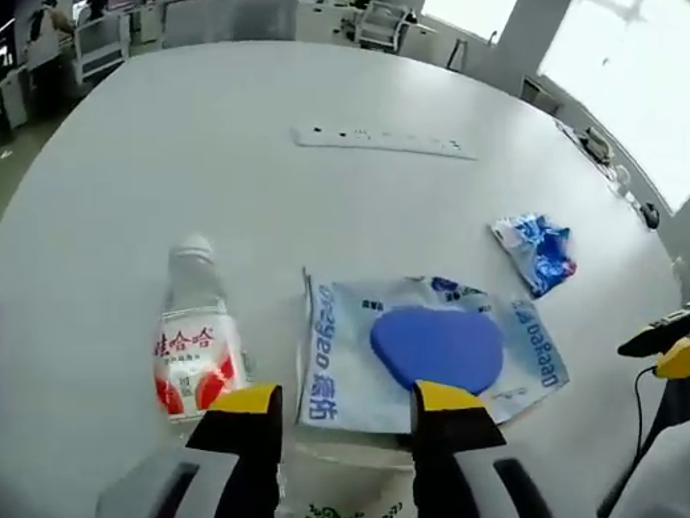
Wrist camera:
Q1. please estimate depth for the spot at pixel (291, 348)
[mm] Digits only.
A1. 183

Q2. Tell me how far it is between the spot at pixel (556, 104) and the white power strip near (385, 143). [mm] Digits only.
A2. 2382

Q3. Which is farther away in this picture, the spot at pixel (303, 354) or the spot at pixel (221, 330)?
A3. spot at pixel (303, 354)

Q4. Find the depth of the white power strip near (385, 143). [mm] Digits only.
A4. 360

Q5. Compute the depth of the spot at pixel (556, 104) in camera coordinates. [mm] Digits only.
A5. 1576

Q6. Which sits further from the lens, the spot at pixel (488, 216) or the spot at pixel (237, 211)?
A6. spot at pixel (488, 216)

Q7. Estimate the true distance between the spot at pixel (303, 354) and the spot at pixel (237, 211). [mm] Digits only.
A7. 141

